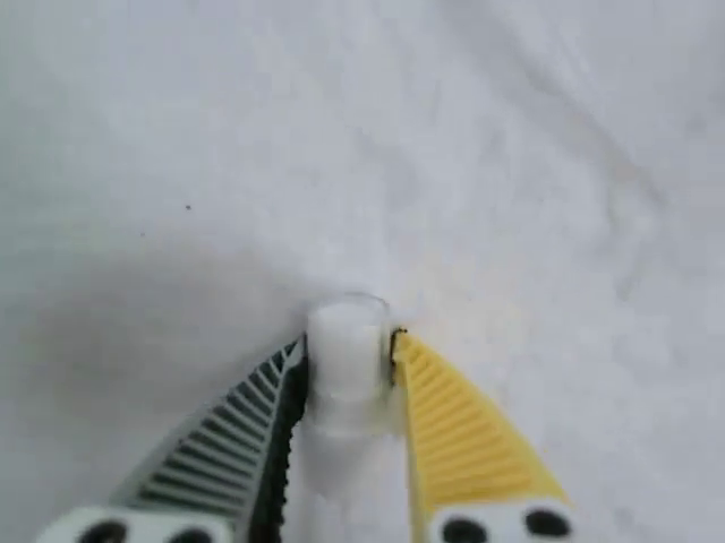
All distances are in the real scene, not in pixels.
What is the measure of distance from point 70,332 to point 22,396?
0.022 m

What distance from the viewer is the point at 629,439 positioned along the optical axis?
137 millimetres

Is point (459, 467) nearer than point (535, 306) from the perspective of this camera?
Yes

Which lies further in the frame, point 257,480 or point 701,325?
point 701,325

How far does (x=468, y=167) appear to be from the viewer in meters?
0.113

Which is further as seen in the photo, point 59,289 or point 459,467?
point 59,289

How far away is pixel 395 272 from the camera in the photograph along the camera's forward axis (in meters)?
0.121

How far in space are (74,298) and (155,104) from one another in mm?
50

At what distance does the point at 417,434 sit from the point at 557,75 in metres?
0.077

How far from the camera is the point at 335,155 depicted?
4.40 inches

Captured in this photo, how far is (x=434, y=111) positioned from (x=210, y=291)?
66 millimetres

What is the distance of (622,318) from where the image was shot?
0.413ft

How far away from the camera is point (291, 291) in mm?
123

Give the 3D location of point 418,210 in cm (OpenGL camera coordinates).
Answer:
(1.3, 1.4, -11.6)

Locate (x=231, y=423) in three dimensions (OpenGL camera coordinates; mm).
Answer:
(-26, -29, -100)

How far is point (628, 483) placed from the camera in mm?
138

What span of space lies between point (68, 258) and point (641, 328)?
13.7 cm

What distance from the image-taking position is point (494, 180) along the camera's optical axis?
0.114 m

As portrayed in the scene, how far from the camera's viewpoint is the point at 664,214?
11.6cm

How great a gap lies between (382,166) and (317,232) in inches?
0.83

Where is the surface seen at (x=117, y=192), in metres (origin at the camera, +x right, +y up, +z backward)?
(-0.055, 0.018, -0.114)
